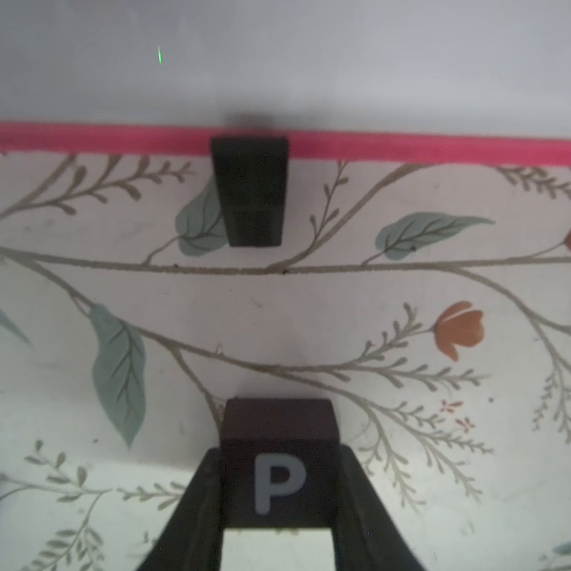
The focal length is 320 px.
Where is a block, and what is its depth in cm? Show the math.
Location: (278, 435)
Opposite edges: (219, 462), (338, 464)
Size in pixels = sqrt((338 - 219)^2 + (464 - 462)^2) = 119 px
True size ≈ 3.0 cm
Depth = focal length * true size / size in pixels = 320 * 3.0 / 119 = 8.1 cm
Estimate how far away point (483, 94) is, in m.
0.082
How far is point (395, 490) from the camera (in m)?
0.104
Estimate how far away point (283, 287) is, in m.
0.093
